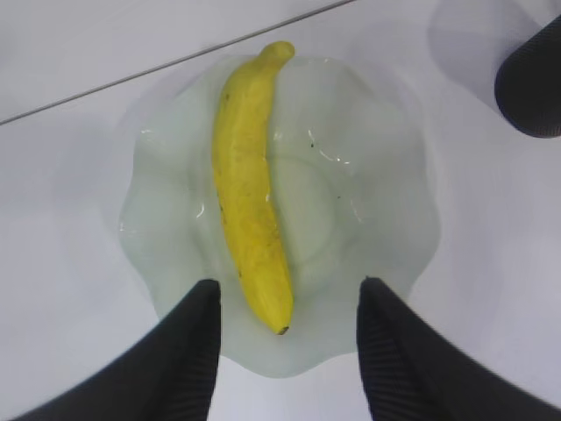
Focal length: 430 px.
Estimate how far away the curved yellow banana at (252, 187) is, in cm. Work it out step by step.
True span: about 17.1 cm
Edge pixels: (252, 309), (253, 59)
Span in pixels = sqrt((253 - 252)^2 + (309 - 59)^2) = 250 px
Distance = focal length * true span / span in pixels = 430 * 17.1 / 250 = 29.4 cm
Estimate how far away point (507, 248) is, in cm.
34.4
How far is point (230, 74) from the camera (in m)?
0.298
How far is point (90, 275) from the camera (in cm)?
34.1
